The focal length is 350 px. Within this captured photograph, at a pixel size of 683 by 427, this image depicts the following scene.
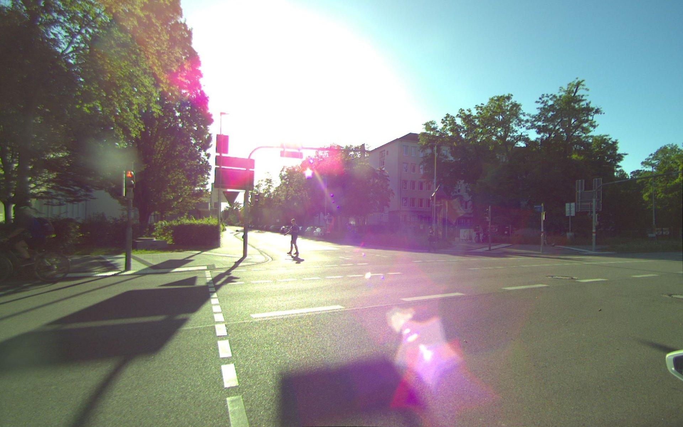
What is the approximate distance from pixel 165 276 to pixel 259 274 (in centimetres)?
237

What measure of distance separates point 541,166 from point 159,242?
38382 mm

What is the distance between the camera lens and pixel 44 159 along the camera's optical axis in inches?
583

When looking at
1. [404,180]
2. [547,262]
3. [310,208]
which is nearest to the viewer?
[547,262]

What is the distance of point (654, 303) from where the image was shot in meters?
6.47

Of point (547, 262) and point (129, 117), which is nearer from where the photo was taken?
point (129, 117)

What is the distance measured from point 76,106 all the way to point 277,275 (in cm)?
786

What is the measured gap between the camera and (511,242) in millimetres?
32762

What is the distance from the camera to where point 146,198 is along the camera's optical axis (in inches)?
975

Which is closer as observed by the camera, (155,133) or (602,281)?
(602,281)

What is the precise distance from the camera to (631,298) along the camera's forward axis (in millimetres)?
6921

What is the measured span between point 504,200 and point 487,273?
33110 mm

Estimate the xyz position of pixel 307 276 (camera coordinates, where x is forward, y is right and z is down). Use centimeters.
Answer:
(915, -96, 151)

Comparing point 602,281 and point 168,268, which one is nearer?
point 602,281

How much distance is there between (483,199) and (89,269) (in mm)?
38867

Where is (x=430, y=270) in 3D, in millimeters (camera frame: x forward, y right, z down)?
(10418, 2565, 1559)

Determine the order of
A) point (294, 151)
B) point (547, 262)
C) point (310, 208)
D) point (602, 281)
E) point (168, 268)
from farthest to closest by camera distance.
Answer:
point (310, 208), point (294, 151), point (547, 262), point (168, 268), point (602, 281)

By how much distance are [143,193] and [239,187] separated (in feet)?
39.3

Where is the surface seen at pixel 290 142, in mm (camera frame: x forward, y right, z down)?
(18523, -2866, -3744)

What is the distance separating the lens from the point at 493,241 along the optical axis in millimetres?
33915

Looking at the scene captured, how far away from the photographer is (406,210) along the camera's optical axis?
222 feet

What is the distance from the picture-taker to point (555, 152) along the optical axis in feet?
125

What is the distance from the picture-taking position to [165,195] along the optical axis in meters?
25.4
